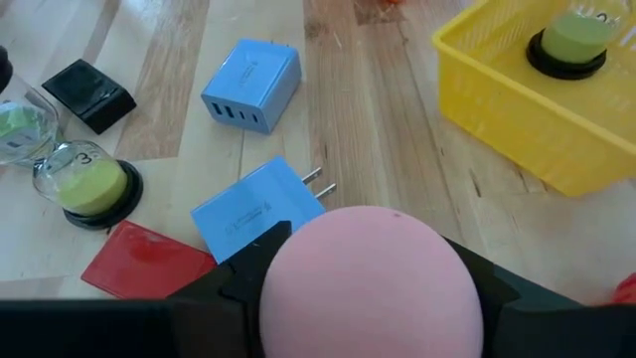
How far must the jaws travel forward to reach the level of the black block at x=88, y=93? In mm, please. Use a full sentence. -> Only counting the approach direction, the black block at x=88, y=93 is forward of the fingertip plane by 136 mm.
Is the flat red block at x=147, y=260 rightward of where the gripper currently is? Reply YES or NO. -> NO
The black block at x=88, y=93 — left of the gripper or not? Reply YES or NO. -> YES
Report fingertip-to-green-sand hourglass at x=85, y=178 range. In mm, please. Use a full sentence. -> Measured at the fingertips, my distance to the green-sand hourglass at x=85, y=178 is 151 mm.
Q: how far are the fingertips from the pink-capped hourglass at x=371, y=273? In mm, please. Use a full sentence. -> Measured from the fingertips, the pink-capped hourglass at x=371, y=273 is 46 mm away.
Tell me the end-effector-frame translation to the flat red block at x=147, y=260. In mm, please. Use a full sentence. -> It's 96 mm to the left, 37 mm down and 39 mm forward in the gripper's frame.
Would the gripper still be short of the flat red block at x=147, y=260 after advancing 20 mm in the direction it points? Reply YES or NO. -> YES
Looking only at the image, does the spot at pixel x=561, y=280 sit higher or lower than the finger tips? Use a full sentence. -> The spot at pixel x=561, y=280 is lower in the image.
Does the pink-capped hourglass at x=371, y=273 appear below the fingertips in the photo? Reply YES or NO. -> YES.
